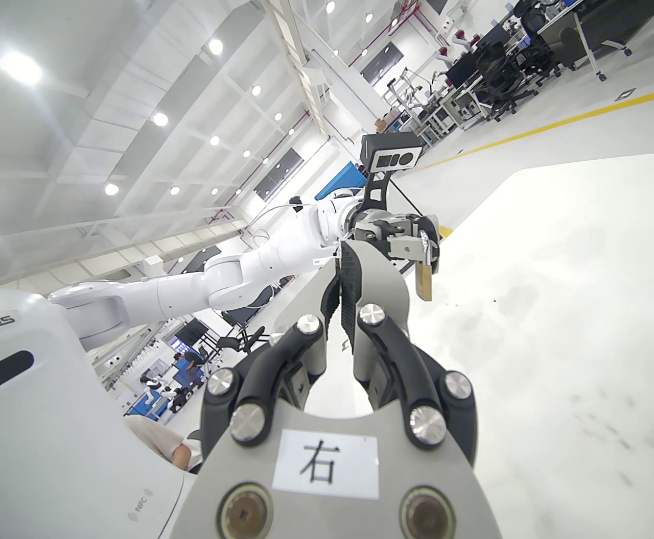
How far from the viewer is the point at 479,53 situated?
155.00 inches

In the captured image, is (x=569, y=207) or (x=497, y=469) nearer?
(x=497, y=469)

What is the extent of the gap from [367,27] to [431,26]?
1767 mm

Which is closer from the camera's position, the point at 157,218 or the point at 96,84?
the point at 96,84

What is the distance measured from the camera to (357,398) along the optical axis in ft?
1.483

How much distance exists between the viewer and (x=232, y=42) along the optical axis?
3267 mm

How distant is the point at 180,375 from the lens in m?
4.843

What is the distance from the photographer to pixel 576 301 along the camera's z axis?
257 mm

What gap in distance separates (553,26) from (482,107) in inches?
65.98

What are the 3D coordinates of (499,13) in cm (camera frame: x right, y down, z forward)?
(340.1, -503.8, 452.8)

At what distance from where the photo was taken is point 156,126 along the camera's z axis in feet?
11.455

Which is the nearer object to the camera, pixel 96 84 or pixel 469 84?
pixel 96 84

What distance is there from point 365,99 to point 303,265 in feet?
19.231

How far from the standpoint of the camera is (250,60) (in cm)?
403.3

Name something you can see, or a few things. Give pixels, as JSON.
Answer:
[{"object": "lock", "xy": [422, 284]}]

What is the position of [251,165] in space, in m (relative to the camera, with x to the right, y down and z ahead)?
(-2.320, -2.599, 6.730)

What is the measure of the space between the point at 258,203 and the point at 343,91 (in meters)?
3.544

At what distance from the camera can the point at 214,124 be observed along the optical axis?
457.7cm
